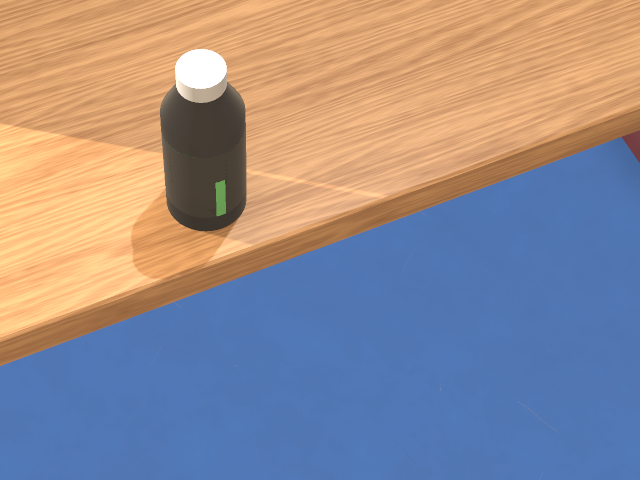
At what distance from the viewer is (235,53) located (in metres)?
1.229

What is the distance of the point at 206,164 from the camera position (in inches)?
42.80

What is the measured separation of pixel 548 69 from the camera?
48.35 inches

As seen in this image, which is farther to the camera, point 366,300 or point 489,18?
point 366,300

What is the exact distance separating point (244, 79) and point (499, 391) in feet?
2.452

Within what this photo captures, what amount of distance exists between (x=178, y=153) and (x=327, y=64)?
7.08 inches

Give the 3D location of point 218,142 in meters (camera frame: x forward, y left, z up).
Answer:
(1.073, 0.060, 0.058)

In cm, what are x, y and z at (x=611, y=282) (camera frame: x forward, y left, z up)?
(195.4, -31.5, -4.6)

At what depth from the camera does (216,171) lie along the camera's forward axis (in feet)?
3.593

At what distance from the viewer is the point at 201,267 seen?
113.1 centimetres

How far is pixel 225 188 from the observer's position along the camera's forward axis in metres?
1.113

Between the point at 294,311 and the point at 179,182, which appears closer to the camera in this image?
the point at 179,182

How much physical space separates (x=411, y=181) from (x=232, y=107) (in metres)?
0.155

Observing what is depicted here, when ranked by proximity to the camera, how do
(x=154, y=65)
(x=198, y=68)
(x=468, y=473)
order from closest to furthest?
1. (x=198, y=68)
2. (x=154, y=65)
3. (x=468, y=473)

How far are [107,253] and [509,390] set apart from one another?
0.824m

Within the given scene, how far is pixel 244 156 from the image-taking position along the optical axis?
111.2 cm

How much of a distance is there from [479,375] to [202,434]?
0.295 meters

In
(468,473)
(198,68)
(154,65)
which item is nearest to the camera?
(198,68)

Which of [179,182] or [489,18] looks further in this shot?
[489,18]

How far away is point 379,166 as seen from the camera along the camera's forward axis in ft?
3.865

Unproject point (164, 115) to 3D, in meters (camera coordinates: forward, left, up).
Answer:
(1.078, 0.093, 0.074)

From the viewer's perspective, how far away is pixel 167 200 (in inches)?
45.16

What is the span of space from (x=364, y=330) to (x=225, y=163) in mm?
837
